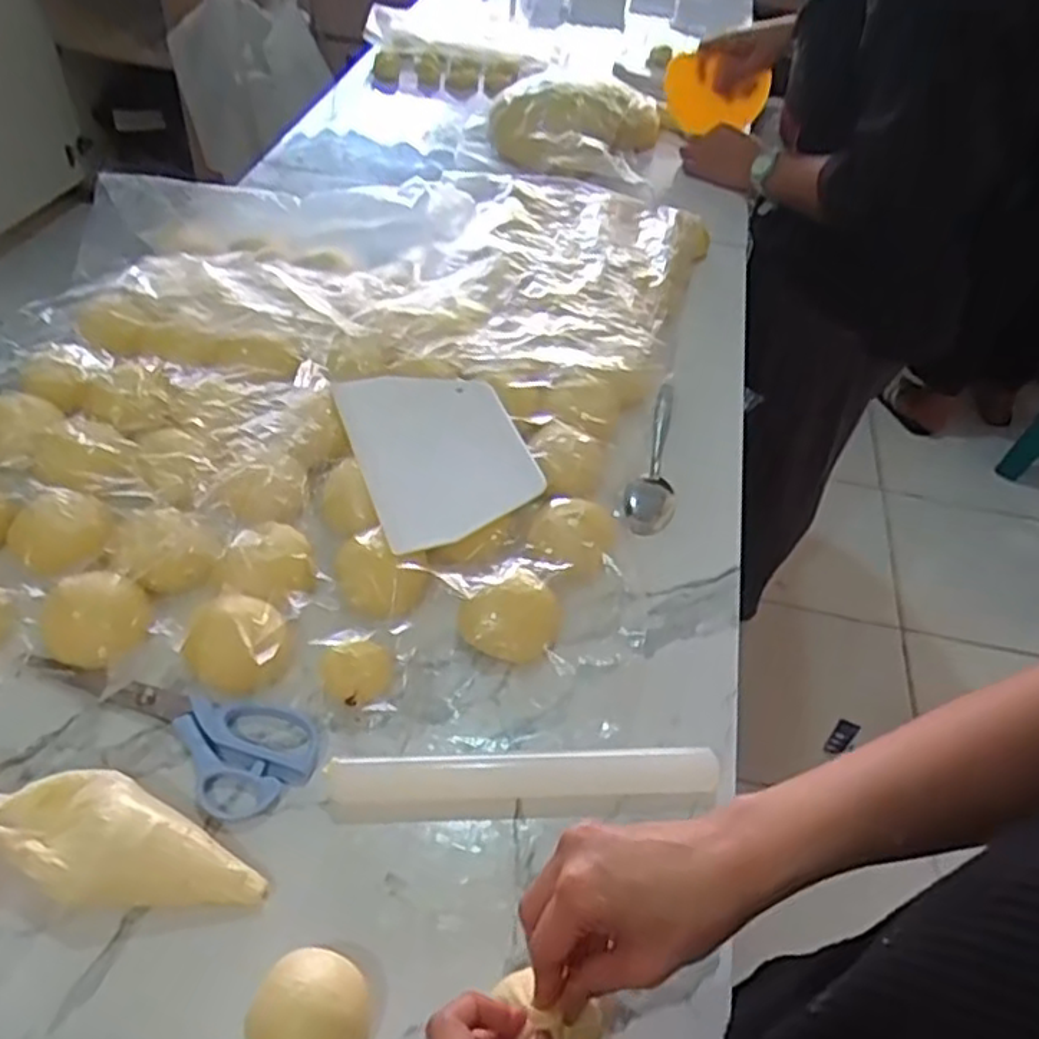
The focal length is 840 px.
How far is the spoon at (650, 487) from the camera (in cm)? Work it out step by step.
Edge pixels: (665, 382), (643, 535)
Physical size across the view ≈ 13.1 cm
Size in pixels = √((665 − 643)² + (535 − 382)²) = 155 px
Depth = focal length × physical size / size in pixels = 840 × 13.1 / 155 = 71.0 cm
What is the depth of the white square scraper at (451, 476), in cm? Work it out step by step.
Edge pixels: (387, 376), (452, 544)
Physical size across the view ≈ 13.9 cm
Size in pixels = √((452 − 387)² + (544 − 376)²) = 180 px
Depth = focal length × physical size / size in pixels = 840 × 13.9 / 180 = 64.9 cm
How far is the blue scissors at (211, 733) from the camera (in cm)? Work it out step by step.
Edge pixels: (28, 664), (313, 726)
Physical size across the view ≈ 17.3 cm
Size in pixels = √((313 − 28)² + (726 − 664)²) = 292 px
Depth = focal length × physical size / size in pixels = 840 × 17.3 / 292 = 49.8 cm
